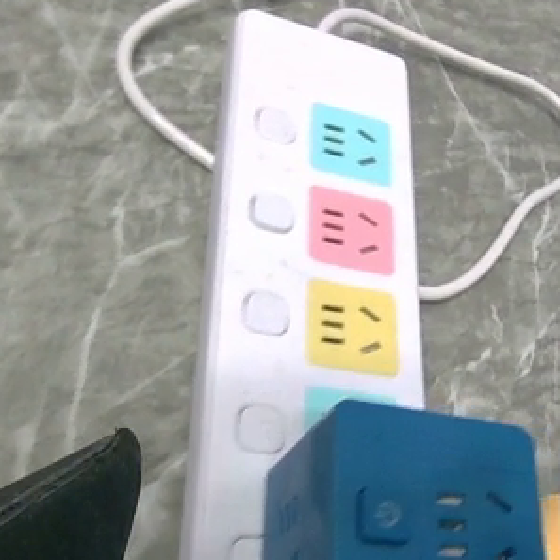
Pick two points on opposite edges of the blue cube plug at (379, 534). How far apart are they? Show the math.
Real size: about 7.7 cm
Edges: (264, 534), (540, 534)
Size in the image = 540 - 264 = 276 px
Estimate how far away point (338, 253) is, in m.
0.273
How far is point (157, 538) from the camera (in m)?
0.238
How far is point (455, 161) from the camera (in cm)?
37.7
